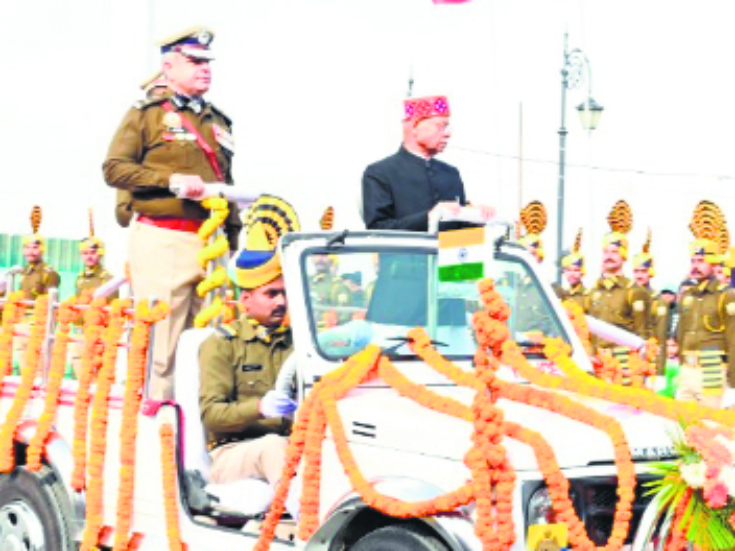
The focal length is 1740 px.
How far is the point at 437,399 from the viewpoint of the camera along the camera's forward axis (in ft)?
20.6

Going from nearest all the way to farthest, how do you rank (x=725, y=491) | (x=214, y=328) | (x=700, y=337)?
(x=725, y=491) < (x=214, y=328) < (x=700, y=337)

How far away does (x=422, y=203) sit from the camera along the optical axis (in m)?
8.02

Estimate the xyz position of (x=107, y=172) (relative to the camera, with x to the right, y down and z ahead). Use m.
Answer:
(-1.20, -0.48, 8.35)

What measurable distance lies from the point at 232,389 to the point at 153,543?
769mm

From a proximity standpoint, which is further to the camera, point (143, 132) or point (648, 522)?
point (143, 132)

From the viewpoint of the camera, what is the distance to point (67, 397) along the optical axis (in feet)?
26.6

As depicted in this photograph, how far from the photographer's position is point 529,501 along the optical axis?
5.88 meters

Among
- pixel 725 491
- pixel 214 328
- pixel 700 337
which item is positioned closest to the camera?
pixel 725 491

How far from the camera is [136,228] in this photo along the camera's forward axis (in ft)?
27.8

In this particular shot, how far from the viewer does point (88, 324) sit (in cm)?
796

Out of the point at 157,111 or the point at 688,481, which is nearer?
the point at 688,481

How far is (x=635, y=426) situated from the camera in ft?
20.3

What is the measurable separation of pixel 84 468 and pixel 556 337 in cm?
215

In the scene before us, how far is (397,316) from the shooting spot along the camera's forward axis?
7.37 meters

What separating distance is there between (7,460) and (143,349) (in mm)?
1106

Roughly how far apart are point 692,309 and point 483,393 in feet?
30.3

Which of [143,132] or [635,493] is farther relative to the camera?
[143,132]

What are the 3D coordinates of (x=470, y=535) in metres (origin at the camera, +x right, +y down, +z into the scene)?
(0.35, 0.87, 5.84)

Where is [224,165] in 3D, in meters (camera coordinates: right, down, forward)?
(-0.69, -0.54, 8.76)

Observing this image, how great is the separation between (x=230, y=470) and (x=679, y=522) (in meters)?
2.10

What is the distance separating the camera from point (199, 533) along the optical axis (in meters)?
7.19

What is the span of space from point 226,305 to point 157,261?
39.5 inches
